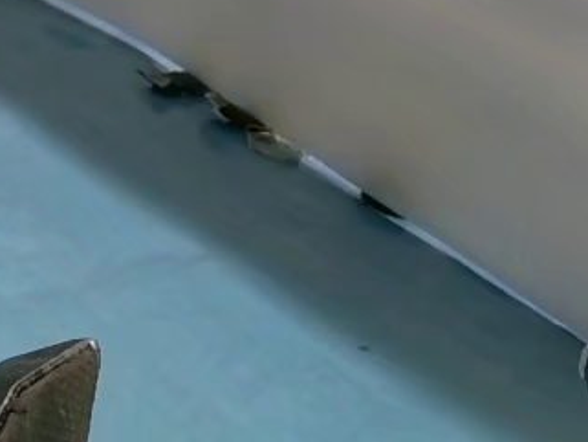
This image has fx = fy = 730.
Operator: From the camera, how far is pixel (319, 151)?
(A) 68 cm
(B) 35 cm
(C) 48 cm
(D) 25 cm
Robot: A
Operator: What's the distance between pixel (319, 151) and pixel (141, 88)?
(A) 18 cm
(B) 8 cm
Robot: A
Operator: Could you tell me how far apart pixel (35, 197) and pixel (442, 397) really are?
(A) 25 cm
(B) 13 cm
Robot: A
Operator: Pixel (35, 197): more than 19 cm from the lens or not?
(A) Yes
(B) No
Robot: A
Operator: Estimate how far pixel (288, 325) lies from pixel (48, 305) in the physical scene.
(A) 50 cm
(B) 21 cm
(C) 32 cm
(D) 13 cm
Robot: D
Operator: Compute the depth of pixel (48, 305) in camera coordinates.
(A) 20 cm
(B) 32 cm
Robot: B
Operator: How much further from the camera does pixel (141, 88) appear to be than pixel (288, 325)?
(A) 15 cm
(B) 29 cm
Robot: B
Operator: How far does the camera sit from pixel (442, 397)?
(A) 39 cm
(B) 55 cm
Robot: A
